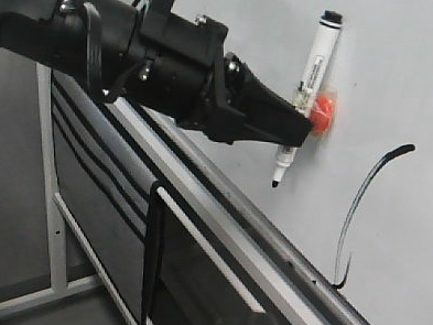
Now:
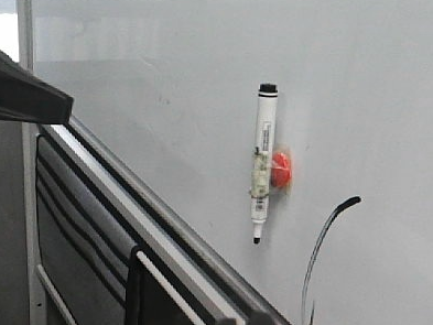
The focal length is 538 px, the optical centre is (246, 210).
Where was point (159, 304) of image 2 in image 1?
[180, 242]
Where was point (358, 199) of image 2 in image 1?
[412, 148]
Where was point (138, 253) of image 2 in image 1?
[158, 189]
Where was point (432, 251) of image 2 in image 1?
out of view
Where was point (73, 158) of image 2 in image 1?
hidden
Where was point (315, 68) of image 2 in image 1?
out of view
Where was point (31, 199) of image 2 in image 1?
[47, 125]
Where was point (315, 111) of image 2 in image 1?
[367, 44]
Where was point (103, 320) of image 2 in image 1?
[122, 253]
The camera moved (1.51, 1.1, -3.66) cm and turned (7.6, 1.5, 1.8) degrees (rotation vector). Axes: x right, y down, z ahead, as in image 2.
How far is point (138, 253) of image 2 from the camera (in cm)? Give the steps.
Same point in image 1: (158, 189)
Lens distortion: small
With the camera's turn undone = (158, 189) rotated by (-7.6, -1.5, -1.8) degrees = (144, 264)
Parallax in y = 264 - 253 = 11 px
Pixels from centre = 264 - 210 = 54 px
Depth = (focal length × move down - pixels from centre × move ahead) / parallax = (538 × 1.1 - 54 × (-3.66)) / 11 = (591.8 - (-197.64)) / 11 = 789.44 / 11 = 71.8 cm
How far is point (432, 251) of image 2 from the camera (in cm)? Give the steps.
Same point in image 1: out of view, so can't triangulate
Depth ≈ 34.4 cm
